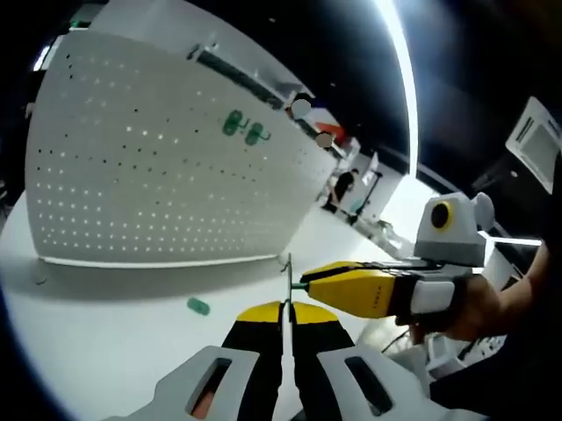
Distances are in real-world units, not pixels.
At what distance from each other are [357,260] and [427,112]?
2.881 m

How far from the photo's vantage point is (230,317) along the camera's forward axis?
31.5 cm

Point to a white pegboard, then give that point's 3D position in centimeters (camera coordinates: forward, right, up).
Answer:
[158, 167], at (22.8, -18.7, 7.1)

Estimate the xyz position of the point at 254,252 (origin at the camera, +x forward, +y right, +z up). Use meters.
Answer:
(0.527, -0.085, -0.109)

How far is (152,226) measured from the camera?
27.0 centimetres

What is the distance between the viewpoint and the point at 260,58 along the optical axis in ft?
6.956

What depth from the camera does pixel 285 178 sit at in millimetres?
437

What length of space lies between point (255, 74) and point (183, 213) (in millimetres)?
2363

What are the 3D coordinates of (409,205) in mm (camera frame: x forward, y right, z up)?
(4311, 3477, 238)

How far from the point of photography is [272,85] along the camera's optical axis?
255.1cm

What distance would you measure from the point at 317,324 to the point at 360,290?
30 mm

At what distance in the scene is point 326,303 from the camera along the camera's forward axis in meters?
0.094

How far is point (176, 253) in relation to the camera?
0.338 meters

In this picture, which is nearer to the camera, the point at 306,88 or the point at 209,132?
the point at 209,132

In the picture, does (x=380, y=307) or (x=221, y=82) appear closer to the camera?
(x=380, y=307)

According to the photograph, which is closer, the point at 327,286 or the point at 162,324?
the point at 327,286

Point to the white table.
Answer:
(105,342)

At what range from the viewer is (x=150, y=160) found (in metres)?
0.214

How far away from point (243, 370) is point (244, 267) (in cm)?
46.4

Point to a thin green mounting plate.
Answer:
(290, 279)
